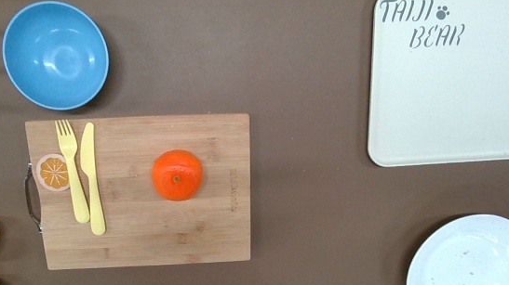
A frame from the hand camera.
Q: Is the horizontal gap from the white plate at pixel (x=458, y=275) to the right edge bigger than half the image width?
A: no
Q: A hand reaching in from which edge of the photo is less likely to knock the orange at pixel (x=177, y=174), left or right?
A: right
